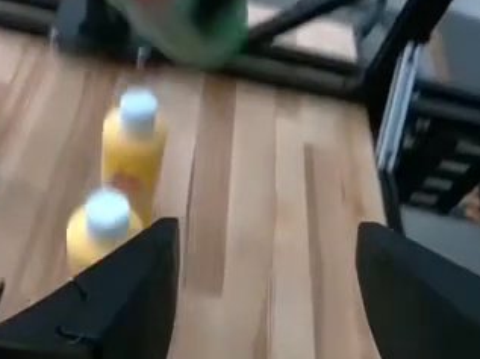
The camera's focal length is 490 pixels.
Measured from the camera, the white cap @ column 108, row 205 is 29.9 centimeters away.
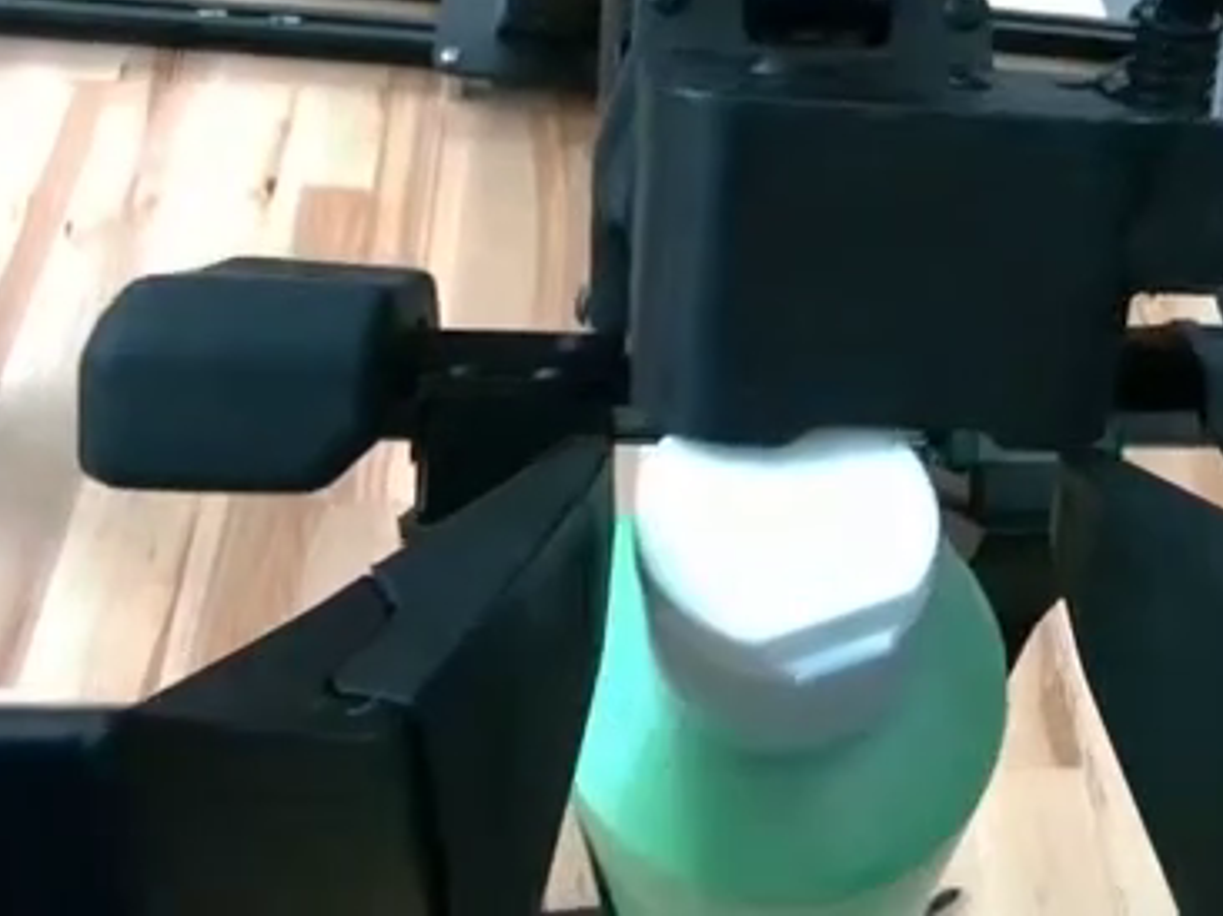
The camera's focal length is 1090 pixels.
Measured from the camera, the white cap @ column 790, row 533 is 9.3 centimeters away.
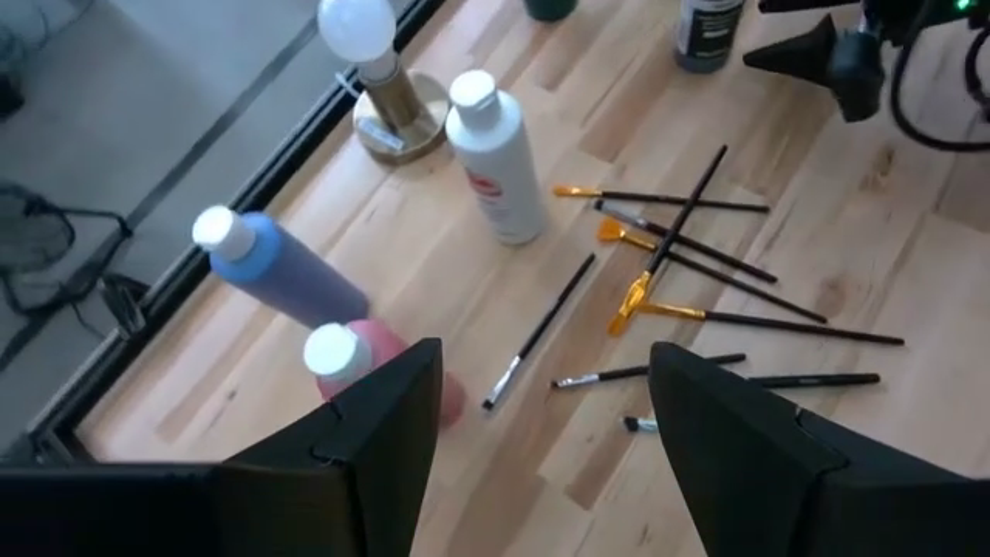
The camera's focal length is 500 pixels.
Measured from the camera, the white-capped bottle @ column 486, row 129 is 30.5 centimeters away.
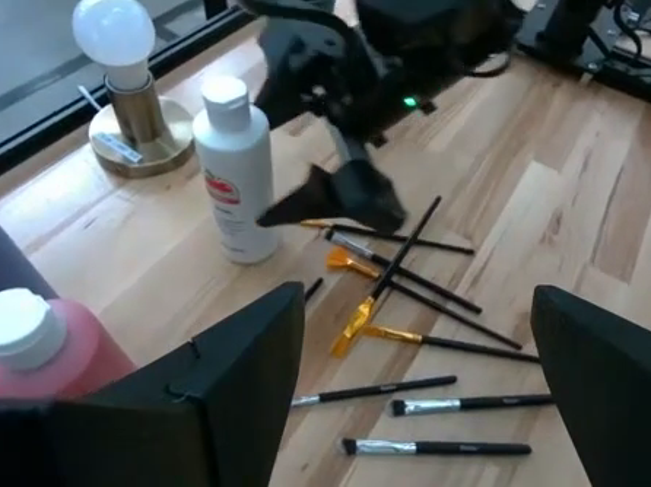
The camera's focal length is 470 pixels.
Measured from the camera, the white cap @ column 15, row 325 is 18.6 centimeters away.
